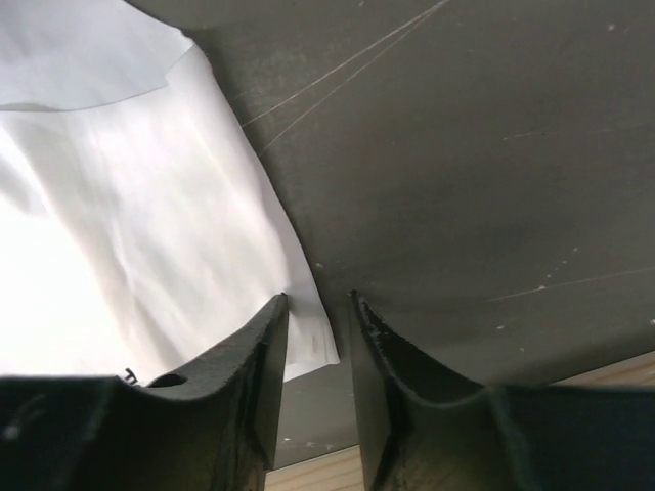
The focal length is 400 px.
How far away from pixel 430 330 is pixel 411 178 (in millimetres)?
59

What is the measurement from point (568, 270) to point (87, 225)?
0.576 feet

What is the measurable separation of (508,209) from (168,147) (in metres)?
0.116

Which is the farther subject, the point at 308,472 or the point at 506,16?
the point at 308,472

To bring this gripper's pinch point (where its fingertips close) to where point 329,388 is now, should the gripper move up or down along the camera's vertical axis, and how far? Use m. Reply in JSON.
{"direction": "down", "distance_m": 0.038}

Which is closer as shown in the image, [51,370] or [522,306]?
[522,306]

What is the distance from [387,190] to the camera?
13.4 cm

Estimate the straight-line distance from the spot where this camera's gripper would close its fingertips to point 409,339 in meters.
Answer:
0.039

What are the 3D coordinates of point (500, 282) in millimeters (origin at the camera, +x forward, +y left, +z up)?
(142, -62, -12)

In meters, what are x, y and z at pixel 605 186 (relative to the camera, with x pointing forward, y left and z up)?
(0.126, -0.088, 0.020)

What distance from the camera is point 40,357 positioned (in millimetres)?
179

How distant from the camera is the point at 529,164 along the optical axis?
0.412 feet

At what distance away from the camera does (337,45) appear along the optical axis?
11.9cm

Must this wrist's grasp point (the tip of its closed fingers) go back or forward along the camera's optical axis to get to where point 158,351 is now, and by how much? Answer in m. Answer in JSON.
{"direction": "forward", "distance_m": 0.021}

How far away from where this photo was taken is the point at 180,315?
162 millimetres

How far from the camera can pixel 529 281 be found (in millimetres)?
140

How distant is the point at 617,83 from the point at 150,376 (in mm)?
202

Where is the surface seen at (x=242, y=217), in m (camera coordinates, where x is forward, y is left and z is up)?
(0.143, 0.030, 0.011)

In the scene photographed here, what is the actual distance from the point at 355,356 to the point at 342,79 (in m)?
0.083

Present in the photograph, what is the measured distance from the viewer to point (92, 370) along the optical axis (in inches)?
7.04

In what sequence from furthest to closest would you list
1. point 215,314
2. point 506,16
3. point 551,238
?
point 215,314 → point 551,238 → point 506,16

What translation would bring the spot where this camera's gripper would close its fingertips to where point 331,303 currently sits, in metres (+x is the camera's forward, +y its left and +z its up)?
(0.004, -0.005, 0.000)

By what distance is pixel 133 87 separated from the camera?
130mm

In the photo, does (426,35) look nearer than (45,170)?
Yes

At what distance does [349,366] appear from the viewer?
16.3 centimetres

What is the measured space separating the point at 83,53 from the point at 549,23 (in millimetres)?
141

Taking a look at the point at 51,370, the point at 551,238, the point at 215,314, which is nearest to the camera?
the point at 551,238
